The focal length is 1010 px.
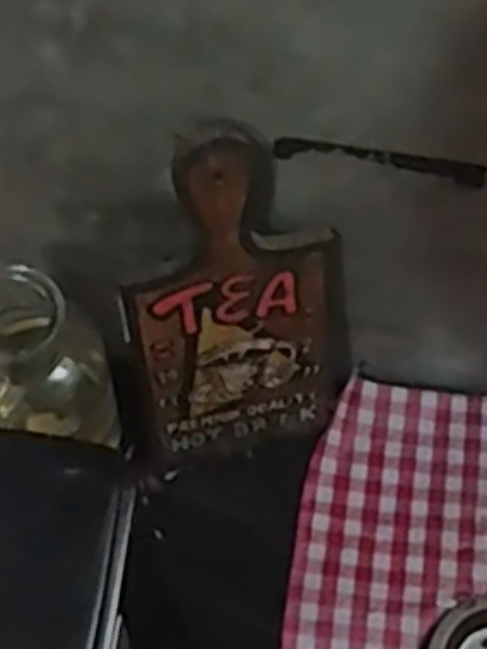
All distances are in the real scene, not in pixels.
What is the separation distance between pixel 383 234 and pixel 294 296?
72mm

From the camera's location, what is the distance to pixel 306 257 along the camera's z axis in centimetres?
65.7

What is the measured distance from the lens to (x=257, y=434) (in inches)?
30.75

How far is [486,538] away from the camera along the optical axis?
29.43 inches

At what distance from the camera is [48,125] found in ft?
2.020

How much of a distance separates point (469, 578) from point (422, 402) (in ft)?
0.494

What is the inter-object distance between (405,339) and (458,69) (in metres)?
0.296

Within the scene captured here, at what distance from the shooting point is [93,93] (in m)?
0.589

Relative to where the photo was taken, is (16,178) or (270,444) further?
(270,444)

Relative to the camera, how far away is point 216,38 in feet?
1.777

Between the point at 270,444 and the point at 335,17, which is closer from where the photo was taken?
the point at 335,17

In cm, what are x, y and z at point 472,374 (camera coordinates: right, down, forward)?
(18.3, 4.1, 80.1)

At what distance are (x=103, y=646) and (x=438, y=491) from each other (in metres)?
0.375

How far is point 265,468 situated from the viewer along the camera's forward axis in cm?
77.9

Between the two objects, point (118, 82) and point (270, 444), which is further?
point (270, 444)

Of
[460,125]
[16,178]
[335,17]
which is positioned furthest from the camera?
[16,178]

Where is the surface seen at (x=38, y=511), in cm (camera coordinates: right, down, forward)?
(-10.1, 9.2, 49.4)

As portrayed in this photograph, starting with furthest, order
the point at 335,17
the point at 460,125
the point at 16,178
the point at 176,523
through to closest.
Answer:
the point at 176,523 > the point at 16,178 > the point at 460,125 > the point at 335,17

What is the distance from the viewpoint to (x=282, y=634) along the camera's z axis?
716mm

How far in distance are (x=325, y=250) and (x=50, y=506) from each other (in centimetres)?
26.0

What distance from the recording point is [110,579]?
479 mm

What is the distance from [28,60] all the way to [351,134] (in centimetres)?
18.5

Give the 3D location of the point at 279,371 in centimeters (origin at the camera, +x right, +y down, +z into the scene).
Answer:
(2.6, 3.4, 72.9)
